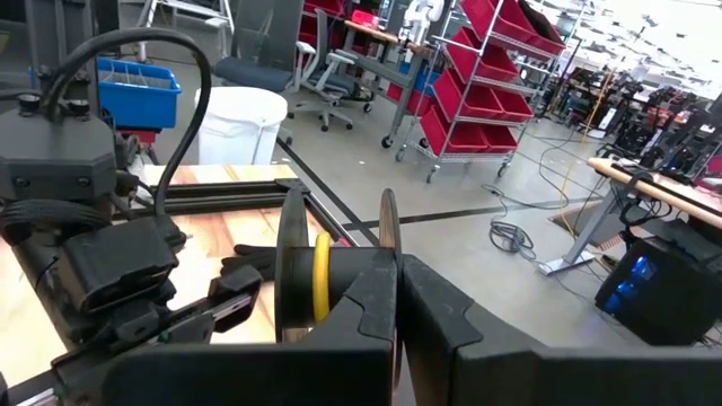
Estimate depth: point (x=43, y=182).
A: 0.20 meters
B: 0.39 meters
Answer: A
distance from camera to point (x=613, y=130)?
A: 7.57 meters
B: 10.82 meters
C: 5.30 meters
Answer: C
Could you estimate how far point (x=686, y=336) is from the camera?
A: 2.87 meters
B: 1.87 meters
C: 1.22 meters
D: 0.80 meters
Answer: B
Is point (x=395, y=158) in excess of 8 meters from the lens?
A: No
B: Yes
Answer: A
depth from camera for point (x=353, y=183)
A: 12.30 meters
B: 5.78 meters
C: 2.71 meters
Answer: C
Are the camera and point (x=384, y=84) separated by more than 9.7 meters?
A: No
B: Yes
Answer: A
